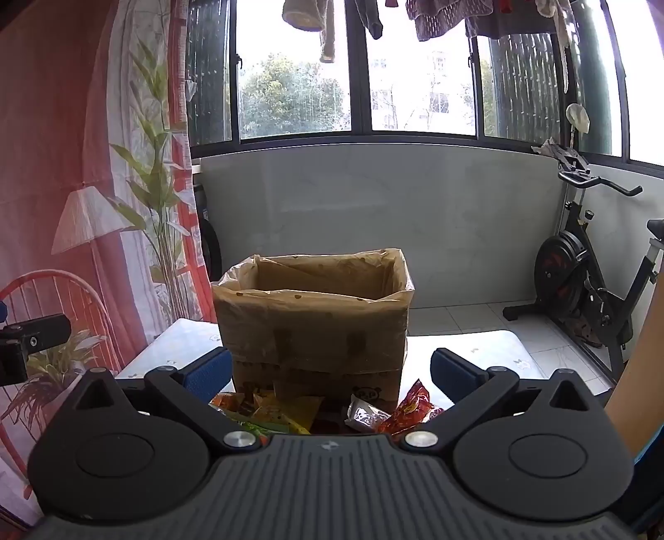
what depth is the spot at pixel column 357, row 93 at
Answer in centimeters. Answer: 156.6
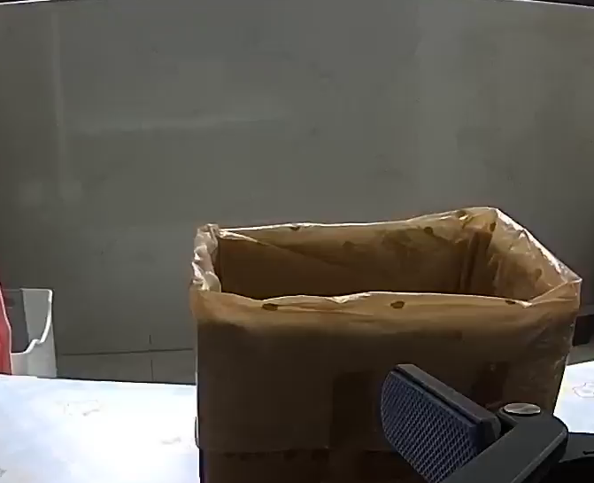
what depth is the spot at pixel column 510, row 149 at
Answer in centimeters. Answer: 192.2
